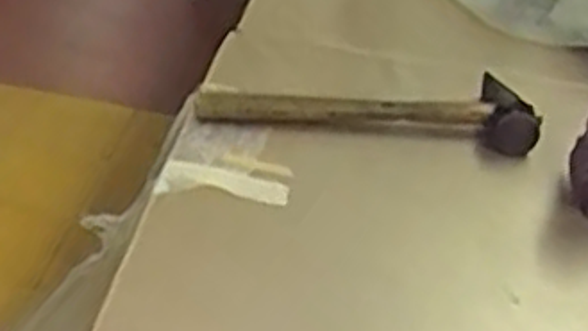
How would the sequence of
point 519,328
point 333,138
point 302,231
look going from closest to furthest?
point 519,328
point 302,231
point 333,138

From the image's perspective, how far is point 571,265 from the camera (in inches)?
25.67

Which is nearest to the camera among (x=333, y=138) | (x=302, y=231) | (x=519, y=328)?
(x=519, y=328)

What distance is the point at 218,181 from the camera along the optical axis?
69.3 cm

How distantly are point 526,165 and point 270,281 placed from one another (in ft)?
0.765

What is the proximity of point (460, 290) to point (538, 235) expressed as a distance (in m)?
0.086

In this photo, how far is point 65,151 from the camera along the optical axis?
7.023ft

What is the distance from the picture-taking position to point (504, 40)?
897mm

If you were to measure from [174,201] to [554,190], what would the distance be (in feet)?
0.861

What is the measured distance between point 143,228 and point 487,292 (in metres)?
0.214

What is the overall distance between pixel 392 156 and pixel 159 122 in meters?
1.366

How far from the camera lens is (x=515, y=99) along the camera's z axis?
76.0 cm

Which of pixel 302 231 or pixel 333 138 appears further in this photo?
pixel 333 138

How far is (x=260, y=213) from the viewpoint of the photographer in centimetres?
66.9

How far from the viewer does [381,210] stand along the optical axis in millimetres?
688

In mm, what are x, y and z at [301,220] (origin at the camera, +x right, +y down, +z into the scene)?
(5, 35, 666)

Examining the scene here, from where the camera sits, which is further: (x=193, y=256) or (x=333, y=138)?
(x=333, y=138)

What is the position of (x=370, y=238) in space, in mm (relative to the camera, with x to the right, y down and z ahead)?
(49, 46, 663)

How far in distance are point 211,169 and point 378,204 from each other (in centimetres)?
11.2

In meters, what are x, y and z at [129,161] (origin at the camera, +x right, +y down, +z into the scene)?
(-0.320, -0.006, 2.067)

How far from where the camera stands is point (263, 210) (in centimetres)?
67.0

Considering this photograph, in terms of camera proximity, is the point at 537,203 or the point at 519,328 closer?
the point at 519,328

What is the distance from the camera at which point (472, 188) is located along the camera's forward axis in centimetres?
73.2
